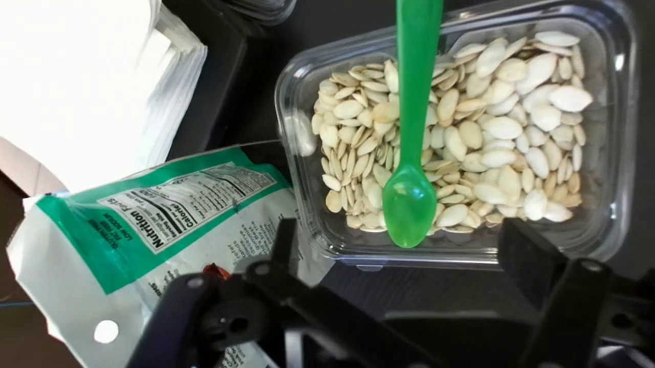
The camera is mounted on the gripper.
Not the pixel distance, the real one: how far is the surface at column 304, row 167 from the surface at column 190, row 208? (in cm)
Around 7.7 centimeters, point to point.
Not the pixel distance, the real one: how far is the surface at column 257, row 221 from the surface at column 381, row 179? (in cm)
Around 9.4 centimeters, point to point.
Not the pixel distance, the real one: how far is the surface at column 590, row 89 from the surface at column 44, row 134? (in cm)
Around 38.3 centimeters, point to point.
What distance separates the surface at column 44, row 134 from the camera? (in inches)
It's 12.0 inches away.
